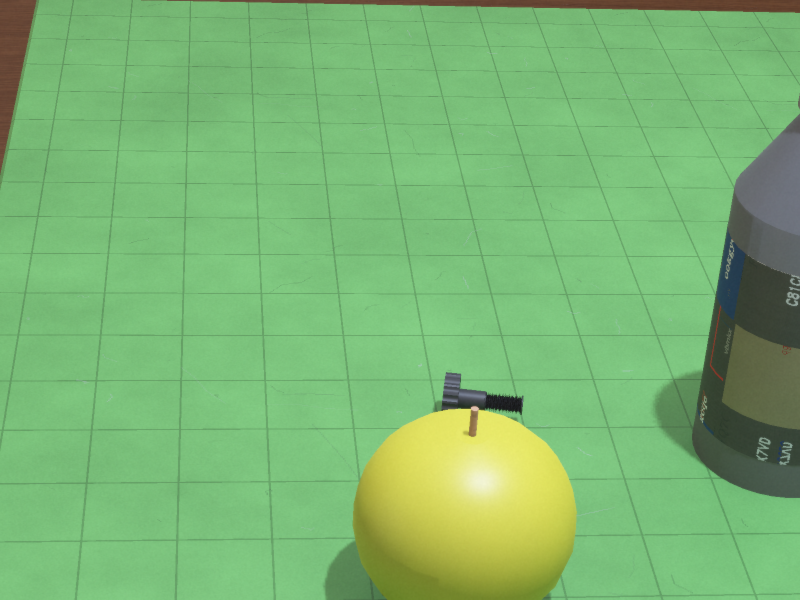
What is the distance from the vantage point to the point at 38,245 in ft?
2.666

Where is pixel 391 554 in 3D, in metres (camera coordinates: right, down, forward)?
(-0.003, 0.081, 0.582)

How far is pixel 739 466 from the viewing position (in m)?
0.686

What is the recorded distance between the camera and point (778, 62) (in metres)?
1.031

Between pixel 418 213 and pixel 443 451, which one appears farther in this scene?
pixel 418 213

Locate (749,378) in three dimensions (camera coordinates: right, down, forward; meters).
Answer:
(0.127, 0.028, 0.667)

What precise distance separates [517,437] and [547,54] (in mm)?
466

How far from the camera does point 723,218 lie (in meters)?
0.870

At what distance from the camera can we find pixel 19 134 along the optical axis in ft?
2.963

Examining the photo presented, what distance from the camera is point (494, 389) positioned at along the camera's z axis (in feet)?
2.415

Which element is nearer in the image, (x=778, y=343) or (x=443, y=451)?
(x=443, y=451)

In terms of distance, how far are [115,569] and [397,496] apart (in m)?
0.112

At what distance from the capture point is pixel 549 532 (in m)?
0.583

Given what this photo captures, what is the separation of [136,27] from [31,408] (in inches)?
14.54

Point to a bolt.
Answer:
[475,397]

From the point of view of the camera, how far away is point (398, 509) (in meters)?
0.580

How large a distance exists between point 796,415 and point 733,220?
0.246 feet
